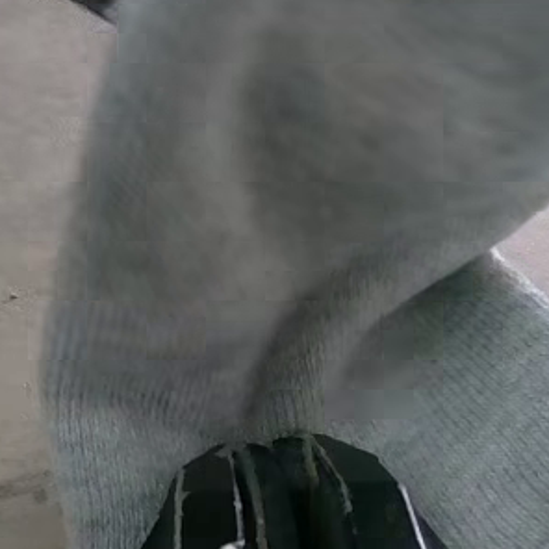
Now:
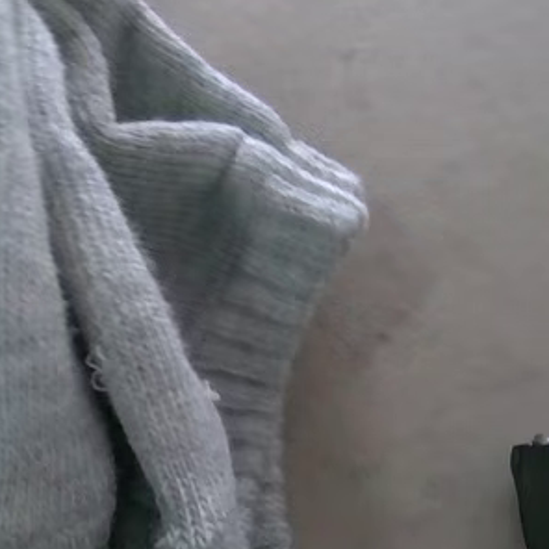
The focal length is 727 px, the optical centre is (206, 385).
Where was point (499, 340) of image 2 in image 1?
out of view
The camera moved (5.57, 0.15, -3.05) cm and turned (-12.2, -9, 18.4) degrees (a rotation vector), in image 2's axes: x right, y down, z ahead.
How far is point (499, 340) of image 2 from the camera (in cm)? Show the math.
Same point in image 1: out of view, so can't triangulate
Depth ≈ 10.7 cm
